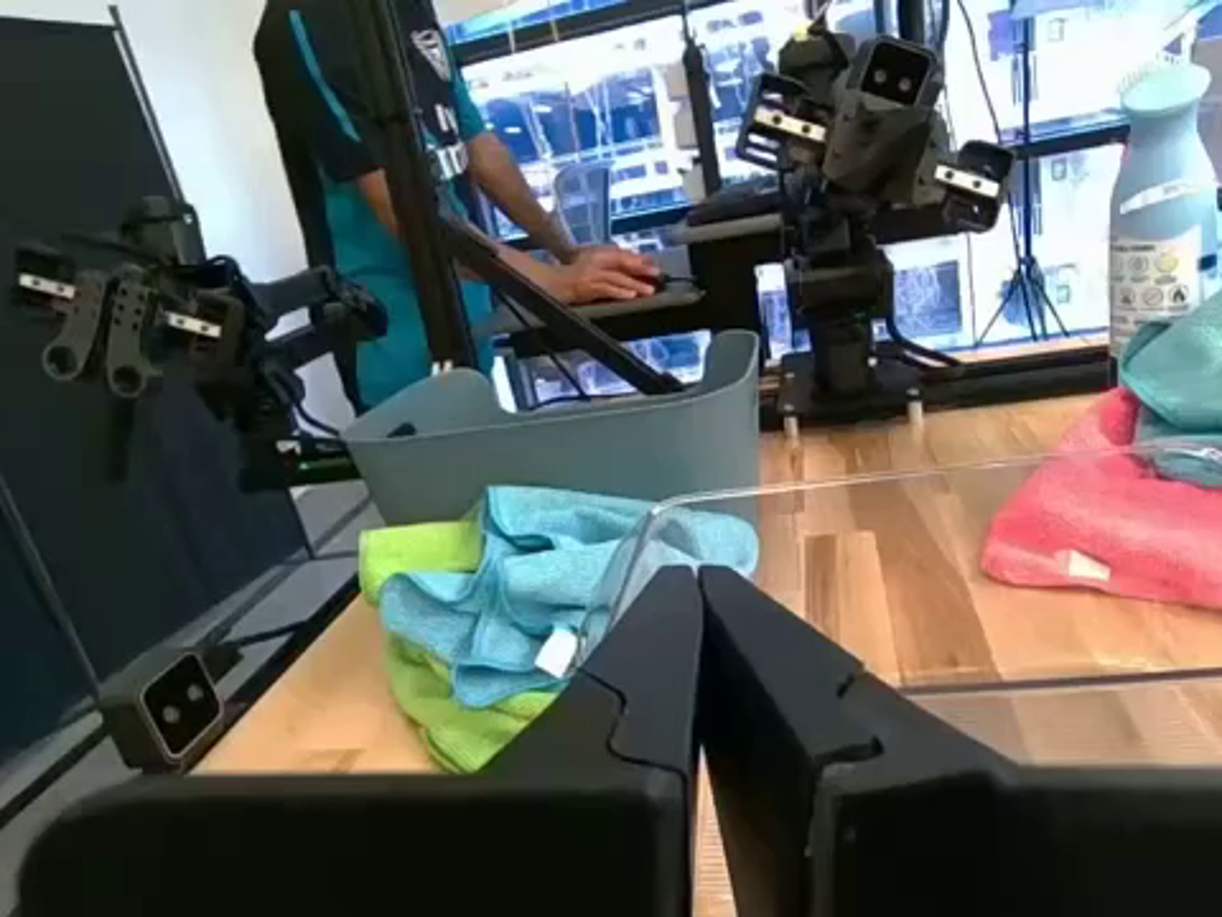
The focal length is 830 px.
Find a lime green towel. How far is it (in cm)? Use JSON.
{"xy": [434, 546], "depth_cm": 49.5}
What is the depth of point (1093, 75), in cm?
324.6
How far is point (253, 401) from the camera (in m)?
0.863
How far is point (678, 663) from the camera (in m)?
0.076
